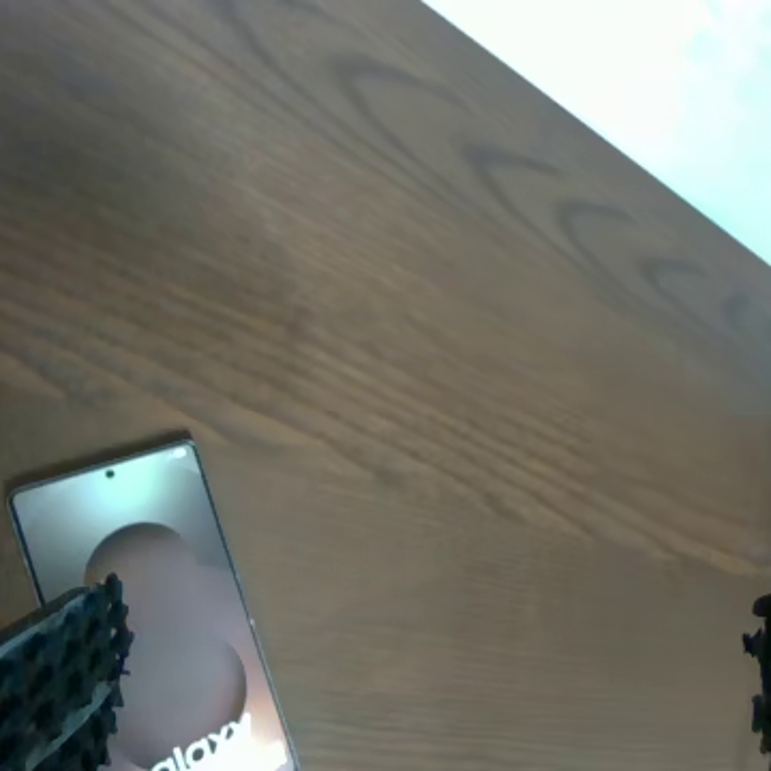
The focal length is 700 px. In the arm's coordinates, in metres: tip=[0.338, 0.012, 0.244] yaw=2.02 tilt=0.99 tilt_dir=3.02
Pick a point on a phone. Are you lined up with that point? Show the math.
Phone: pixel (114, 517)
Going straight down, the gripper lands at: (59, 621)
Error right in the image ≈ 0.015 m
Error up in the image ≈ 0.044 m
Image right, in the arm's axes = (cos(yaw), sin(yaw)) = (cos(2.02), sin(2.02)) = (-0.434, 0.901)
Image up, in the arm's axes = (-sin(yaw), cos(yaw)) = (-0.901, -0.434)
Move = error right × image right + error up × image up = 0.015 × (-0.434, 0.901) + 0.044 × (-0.901, -0.434) = (-0.046, -0.006) m
New position = tip + move = (0.338, 0.012) + (-0.046, -0.006) = (0.292, 0.006) m
Length of the move = √((-0.046)² + (-0.006)²) = 0.046 m
Lined up (within 0.02 m)? 0.046 ≥ 0.02, so no
